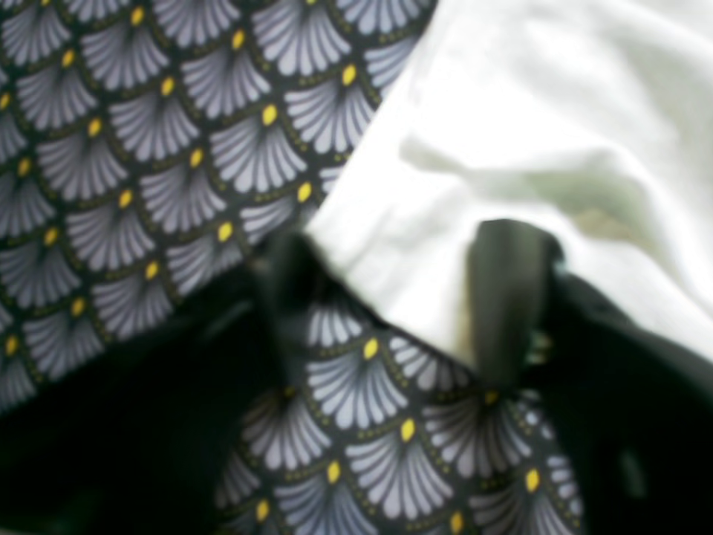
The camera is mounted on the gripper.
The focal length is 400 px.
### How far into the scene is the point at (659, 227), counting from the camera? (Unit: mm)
99

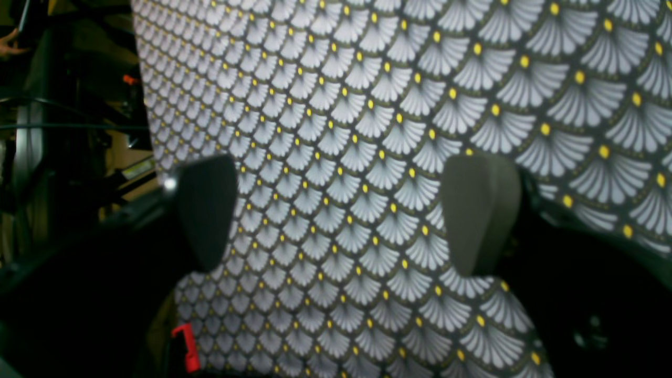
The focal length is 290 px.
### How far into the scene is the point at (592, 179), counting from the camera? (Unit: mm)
142

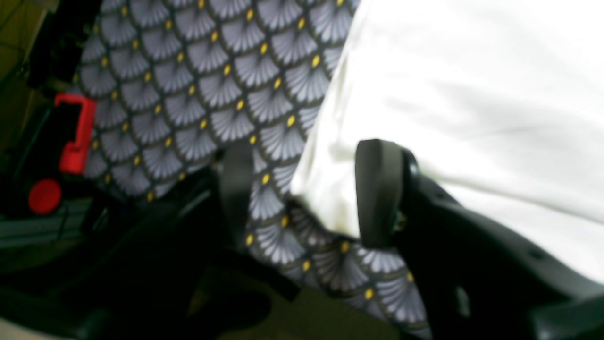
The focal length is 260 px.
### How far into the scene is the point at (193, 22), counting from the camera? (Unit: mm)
182

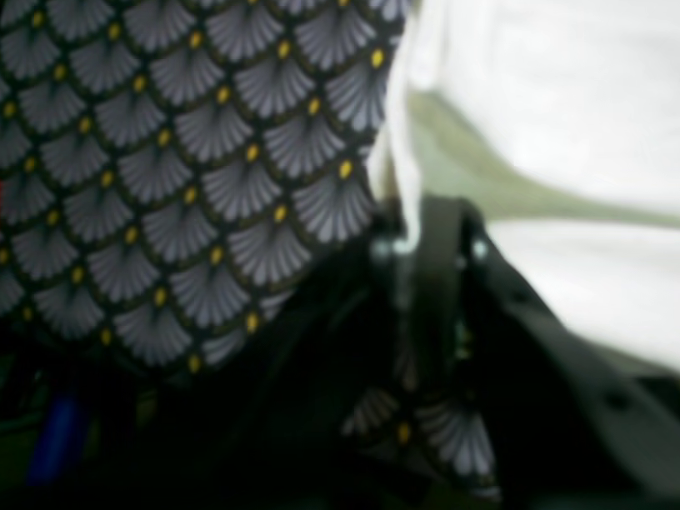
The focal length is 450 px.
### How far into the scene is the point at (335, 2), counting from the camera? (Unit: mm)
165

